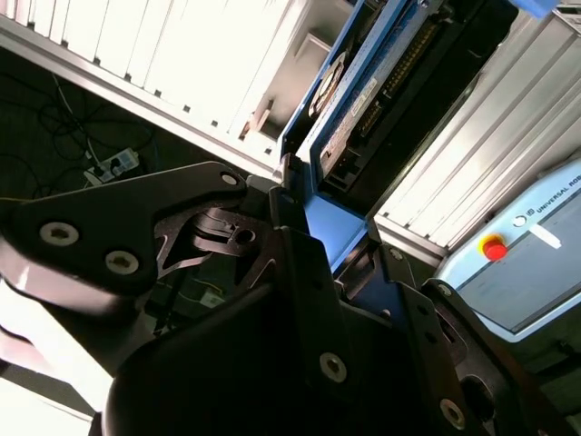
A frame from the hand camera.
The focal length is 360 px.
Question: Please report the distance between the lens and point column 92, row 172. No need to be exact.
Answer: 144 cm

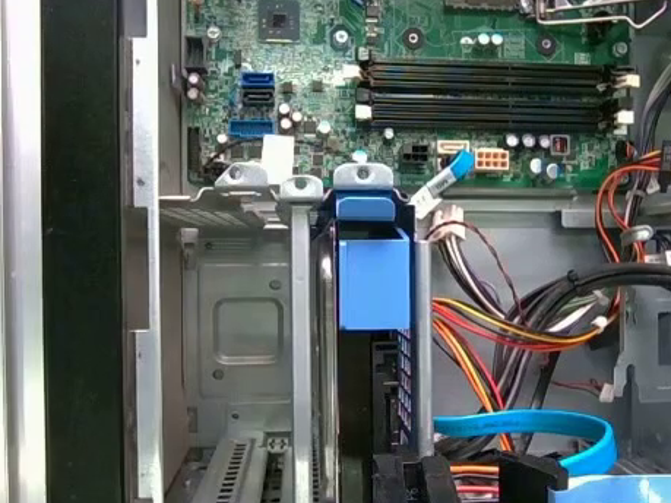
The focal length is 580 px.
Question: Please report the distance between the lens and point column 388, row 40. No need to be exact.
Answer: 31 cm

